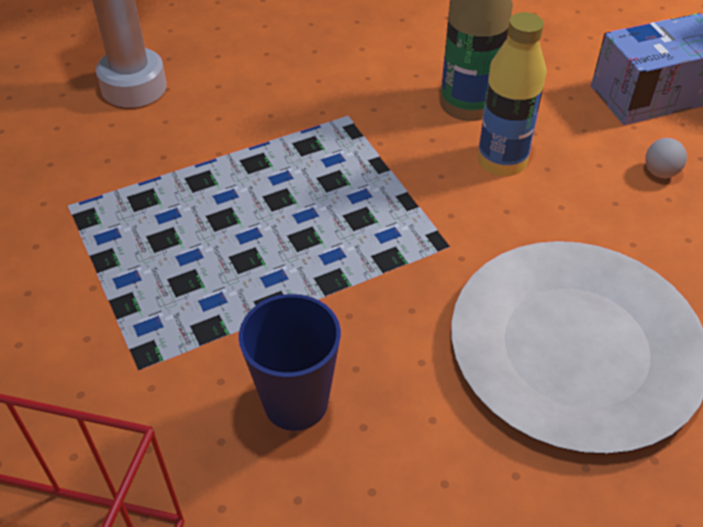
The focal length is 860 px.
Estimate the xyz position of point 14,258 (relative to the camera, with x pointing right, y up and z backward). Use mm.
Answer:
(-301, 4, -787)

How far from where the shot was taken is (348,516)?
625 mm

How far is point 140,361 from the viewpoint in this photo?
2.341 feet

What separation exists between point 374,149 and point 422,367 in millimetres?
269

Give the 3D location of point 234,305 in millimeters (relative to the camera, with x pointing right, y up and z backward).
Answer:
(-101, -37, -751)

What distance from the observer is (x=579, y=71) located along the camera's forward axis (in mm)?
971

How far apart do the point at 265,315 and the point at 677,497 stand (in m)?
0.336

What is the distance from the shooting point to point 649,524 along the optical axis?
0.619 meters

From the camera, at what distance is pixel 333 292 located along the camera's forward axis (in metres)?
0.761

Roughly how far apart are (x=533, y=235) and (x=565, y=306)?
3.53 inches

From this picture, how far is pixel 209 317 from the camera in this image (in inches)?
29.25

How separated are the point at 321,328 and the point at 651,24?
0.529 metres

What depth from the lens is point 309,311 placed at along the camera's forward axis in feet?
2.119

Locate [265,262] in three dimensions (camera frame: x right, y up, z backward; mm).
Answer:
(-78, 0, -783)

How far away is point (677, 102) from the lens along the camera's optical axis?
2.989 feet

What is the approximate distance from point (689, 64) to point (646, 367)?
13.87 inches

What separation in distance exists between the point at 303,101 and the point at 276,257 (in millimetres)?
224

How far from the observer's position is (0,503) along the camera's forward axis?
0.634 metres
